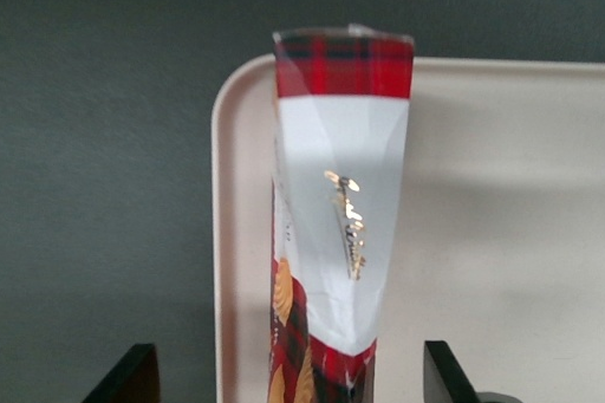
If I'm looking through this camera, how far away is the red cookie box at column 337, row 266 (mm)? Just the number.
124
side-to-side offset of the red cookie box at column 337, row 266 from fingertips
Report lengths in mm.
16 to the right
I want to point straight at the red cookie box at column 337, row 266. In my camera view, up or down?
up
